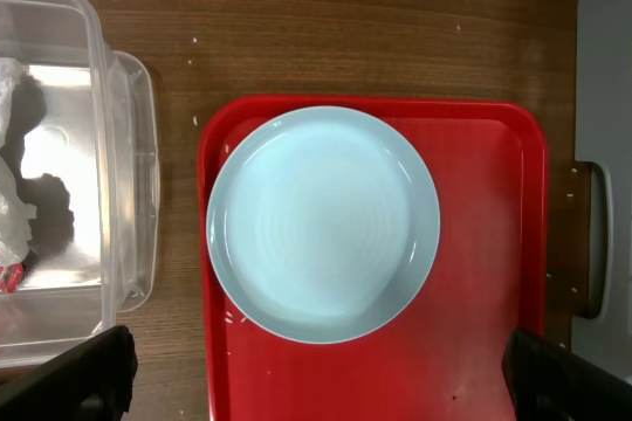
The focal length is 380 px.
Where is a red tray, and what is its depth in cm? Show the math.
Location: (417, 372)
Edges: (201, 258), (544, 258)
Size in pixels = 544 - 201 = 343 px
Actual size ≈ 30.2 cm
Depth = focal length * actual size / size in pixels = 380 * 30.2 / 343 = 33.5 cm
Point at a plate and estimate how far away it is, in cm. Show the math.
Location: (323, 229)
Edges: (323, 107), (323, 343)
Size in pixels = 343 - 107 = 236 px
Actual size ≈ 18.5 cm
Depth = focal length * actual size / size in pixels = 380 * 18.5 / 236 = 29.8 cm
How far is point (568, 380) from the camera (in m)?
0.071
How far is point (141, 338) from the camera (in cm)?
29.5
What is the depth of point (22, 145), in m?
0.267
